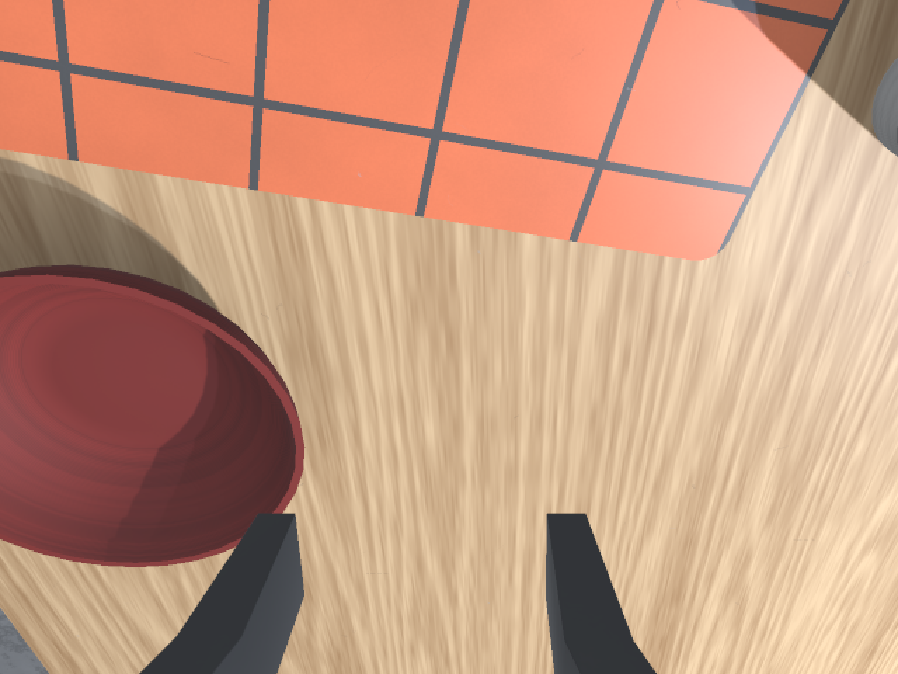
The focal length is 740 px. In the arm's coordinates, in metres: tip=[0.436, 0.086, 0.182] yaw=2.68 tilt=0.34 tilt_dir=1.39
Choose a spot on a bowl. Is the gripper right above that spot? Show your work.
Bowl: pixel (135, 421)
Spot straight below the gripper: (406, 132)
Gap right in the picture ≈ -0.116 m
Gap up in the picture ≈ -0.109 m
Picture right, in the arm's axes = (cos(yaw), sin(yaw)) = (cos(2.68), sin(2.68)) = (-0.895, 0.445)
Picture up, in the arm's axes = (-sin(yaw), cos(yaw)) = (-0.445, -0.895)
Move = gap right × picture right + gap up × picture up = -0.116 × (-0.895, 0.445) + (-0.109) × (-0.445, -0.895) = (0.152, 0.046) m
New position = tip + move = (0.436, 0.086) + (0.152, 0.046) = (0.588, 0.132) m
Length of the move = √(0.152² + 0.046²) = 0.159 m
Lined up (within 0.02 m)? 0.159 ≥ 0.02, so no
